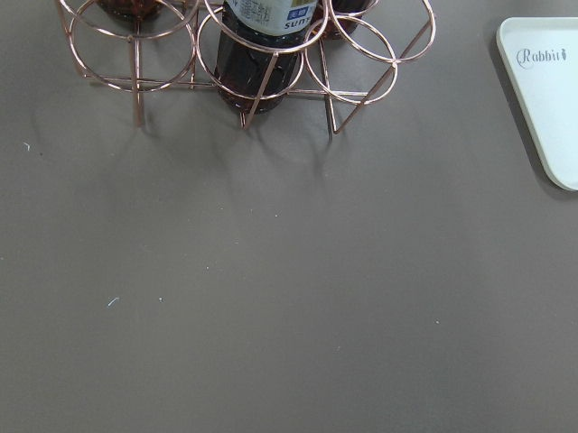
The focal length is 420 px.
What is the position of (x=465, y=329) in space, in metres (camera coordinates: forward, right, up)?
(0.393, 0.165, -0.104)

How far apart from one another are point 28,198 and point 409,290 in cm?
32.5

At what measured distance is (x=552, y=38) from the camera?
0.533 meters

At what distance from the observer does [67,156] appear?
1.080 feet

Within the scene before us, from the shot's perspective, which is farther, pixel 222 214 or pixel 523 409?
pixel 523 409

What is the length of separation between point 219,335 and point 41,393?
0.415 feet

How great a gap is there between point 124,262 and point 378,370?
22.8 centimetres

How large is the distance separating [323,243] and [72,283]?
20.2 centimetres

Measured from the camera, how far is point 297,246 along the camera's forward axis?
366 millimetres

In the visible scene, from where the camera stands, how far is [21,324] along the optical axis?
292mm

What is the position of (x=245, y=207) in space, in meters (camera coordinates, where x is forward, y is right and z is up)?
(0.361, -0.038, 0.009)

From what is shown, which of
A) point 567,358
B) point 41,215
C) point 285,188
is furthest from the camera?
point 567,358

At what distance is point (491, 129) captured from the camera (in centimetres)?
46.6

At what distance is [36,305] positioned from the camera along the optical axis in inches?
11.73

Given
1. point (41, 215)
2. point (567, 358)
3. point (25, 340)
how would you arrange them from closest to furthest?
point (25, 340)
point (41, 215)
point (567, 358)

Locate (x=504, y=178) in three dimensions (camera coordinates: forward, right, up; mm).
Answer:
(453, 232, 44)

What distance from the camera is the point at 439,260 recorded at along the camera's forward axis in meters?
0.404

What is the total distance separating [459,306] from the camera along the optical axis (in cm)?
39.7

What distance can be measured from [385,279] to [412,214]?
0.072 m

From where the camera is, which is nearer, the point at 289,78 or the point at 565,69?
the point at 289,78

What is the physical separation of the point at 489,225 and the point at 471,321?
0.336ft

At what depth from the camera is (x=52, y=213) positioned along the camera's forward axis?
31.6 cm

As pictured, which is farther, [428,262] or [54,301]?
[428,262]
